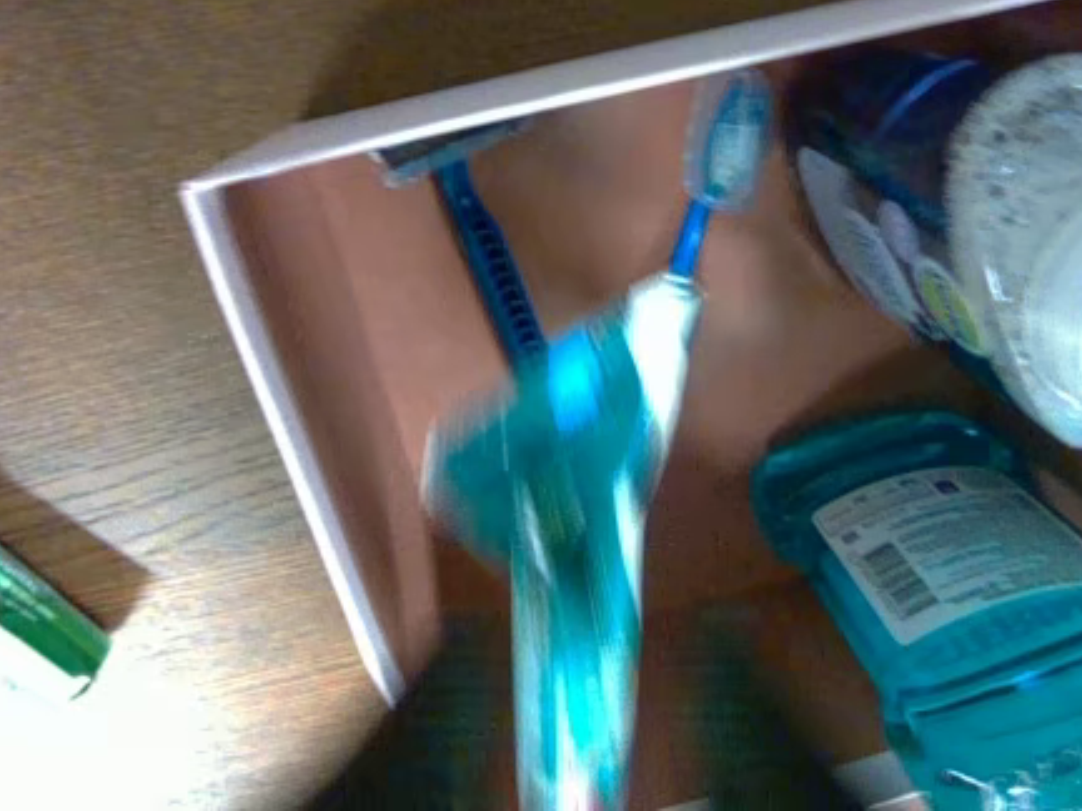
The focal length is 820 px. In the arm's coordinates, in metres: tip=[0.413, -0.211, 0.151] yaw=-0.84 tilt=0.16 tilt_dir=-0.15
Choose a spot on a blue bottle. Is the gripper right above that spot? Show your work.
Blue bottle: at (1080, 697)
Where the gripper would land: (520, 291)
Error right in the image ≈ 0.113 m
Error up in the image ≈ -0.061 m
Image right, in the arm's axes = (cos(yaw), sin(yaw)) = (cos(-0.84), sin(-0.84)) = (0.667, -0.745)
Image up, in the arm's axes = (-sin(yaw), cos(yaw)) = (0.745, 0.667)
Move = error right × image right + error up × image up = 0.113 × (0.667, -0.745) + (-0.061) × (0.745, 0.667) = (0.030, -0.125) m
Goal = tip + move = (0.413, -0.211) + (0.030, -0.125) = (0.443, -0.336) m
Length of the move = √(0.030² + (-0.125)²) = 0.129 m
Lined up (within 0.02 m)? 0.129 ≥ 0.02, so no
